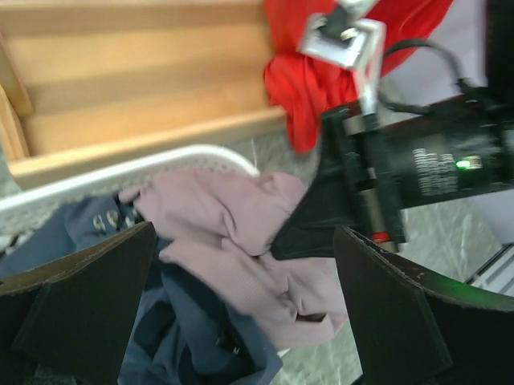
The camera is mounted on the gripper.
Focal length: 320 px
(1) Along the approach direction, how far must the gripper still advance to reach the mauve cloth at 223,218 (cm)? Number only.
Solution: 7.9
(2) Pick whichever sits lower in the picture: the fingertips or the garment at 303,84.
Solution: the fingertips
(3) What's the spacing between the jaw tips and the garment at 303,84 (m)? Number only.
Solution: 0.351
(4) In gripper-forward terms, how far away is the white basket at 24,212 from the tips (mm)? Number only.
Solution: 84
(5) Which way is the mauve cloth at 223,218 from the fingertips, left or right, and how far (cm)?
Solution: 2.4 left
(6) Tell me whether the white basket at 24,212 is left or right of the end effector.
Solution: left
